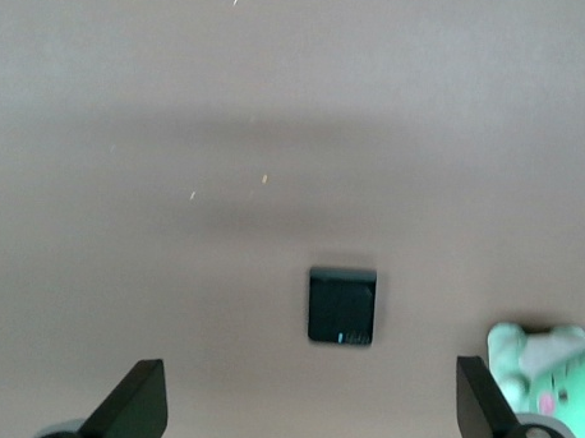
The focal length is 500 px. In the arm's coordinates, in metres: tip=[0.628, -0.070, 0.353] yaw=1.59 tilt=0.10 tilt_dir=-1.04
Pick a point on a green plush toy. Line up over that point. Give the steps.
Green plush toy: pixel (577, 383)
Spot straight below the gripper: (360, 188)
Offset right in the image ≈ 0.173 m
Offset up in the image ≈ -0.127 m
Image right, in the arm's axes = (cos(yaw), sin(yaw)) = (cos(1.59), sin(1.59)) = (-0.019, 1.000)
Image up, in the arm's axes = (-sin(yaw), cos(yaw)) = (-1.000, -0.019)
Move = offset right × image right + offset up × image up = 0.173 × (-0.019, 1.000) + (-0.127) × (-1.000, -0.019) = (0.124, 0.175) m
Target = tip + move = (0.628, -0.070) + (0.124, 0.175) = (0.752, 0.105) m
Length of the move = √(0.124² + 0.175²) = 0.214 m
Lined up already (within 0.02 m)? 0.214 ≥ 0.02, so no
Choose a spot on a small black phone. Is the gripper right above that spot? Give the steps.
Small black phone: pixel (341, 307)
Spot straight below the gripper: (360, 188)
Offset right in the image ≈ -0.020 m
Offset up in the image ≈ -0.127 m
Image right, in the arm's axes = (cos(yaw), sin(yaw)) = (cos(1.59), sin(1.59)) = (-0.019, 1.000)
Image up, in the arm's axes = (-sin(yaw), cos(yaw)) = (-1.000, -0.019)
Move = offset right × image right + offset up × image up = -0.020 × (-0.019, 1.000) + (-0.127) × (-1.000, -0.019) = (0.127, -0.018) m
Target = tip + move = (0.628, -0.070) + (0.127, -0.018) = (0.755, -0.088) m
Length of the move = √(0.127² + (-0.018)²) = 0.128 m
Lined up (within 0.02 m)? 0.128 ≥ 0.02, so no
